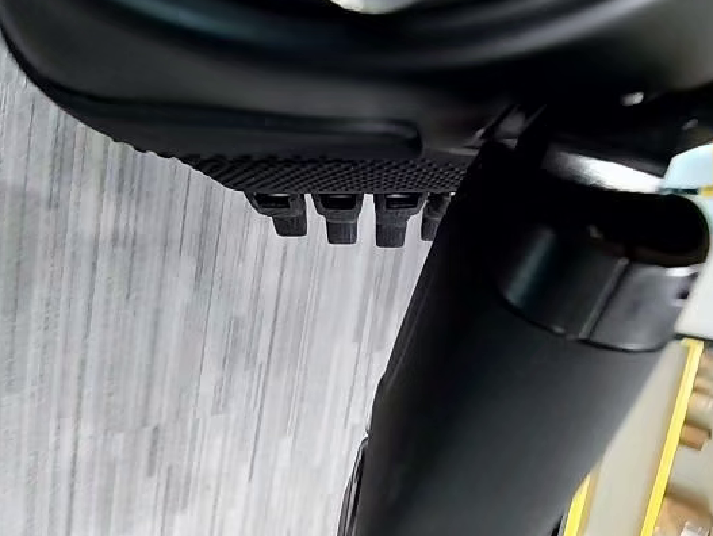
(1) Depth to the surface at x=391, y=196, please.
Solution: around 0.134 m
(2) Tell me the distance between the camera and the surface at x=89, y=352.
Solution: around 0.581 m
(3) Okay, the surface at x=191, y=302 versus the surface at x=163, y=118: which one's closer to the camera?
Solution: the surface at x=163, y=118
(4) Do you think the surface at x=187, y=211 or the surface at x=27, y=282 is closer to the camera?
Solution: the surface at x=27, y=282
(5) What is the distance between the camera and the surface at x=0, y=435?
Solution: around 0.522 m
